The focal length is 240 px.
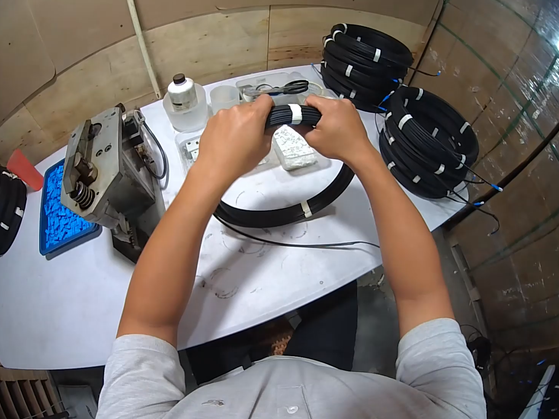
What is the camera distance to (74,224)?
44.0 centimetres

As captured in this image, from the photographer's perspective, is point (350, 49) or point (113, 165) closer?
point (113, 165)

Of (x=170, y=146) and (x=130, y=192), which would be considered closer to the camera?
(x=130, y=192)

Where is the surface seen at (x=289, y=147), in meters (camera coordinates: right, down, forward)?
(0.025, -0.160, 0.590)

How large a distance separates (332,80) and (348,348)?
821mm

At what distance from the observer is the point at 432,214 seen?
0.54 m

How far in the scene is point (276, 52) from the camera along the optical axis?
2.679 ft

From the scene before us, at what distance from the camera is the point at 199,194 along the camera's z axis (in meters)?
0.27

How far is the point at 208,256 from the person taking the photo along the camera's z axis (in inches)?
18.54

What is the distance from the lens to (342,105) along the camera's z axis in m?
0.30

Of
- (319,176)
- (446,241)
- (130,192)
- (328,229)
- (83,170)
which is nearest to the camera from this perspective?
(83,170)

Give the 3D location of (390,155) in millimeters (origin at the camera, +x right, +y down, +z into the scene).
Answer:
(304, -145, 577)

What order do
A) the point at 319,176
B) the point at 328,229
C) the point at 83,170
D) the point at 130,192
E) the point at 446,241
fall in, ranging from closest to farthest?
the point at 83,170 < the point at 130,192 < the point at 328,229 < the point at 319,176 < the point at 446,241

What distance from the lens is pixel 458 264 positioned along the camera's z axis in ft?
3.99

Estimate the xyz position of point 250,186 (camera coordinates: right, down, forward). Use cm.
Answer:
(-6.8, -5.6, 55.9)

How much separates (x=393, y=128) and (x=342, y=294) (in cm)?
49.4

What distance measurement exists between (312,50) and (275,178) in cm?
72.0

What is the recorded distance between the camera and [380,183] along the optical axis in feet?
1.01

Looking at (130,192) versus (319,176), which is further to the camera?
(319,176)

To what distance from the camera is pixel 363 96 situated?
637 millimetres

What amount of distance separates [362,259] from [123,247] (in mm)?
539

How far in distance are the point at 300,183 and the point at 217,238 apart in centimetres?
23.8

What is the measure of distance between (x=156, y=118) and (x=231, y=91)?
9.89 inches
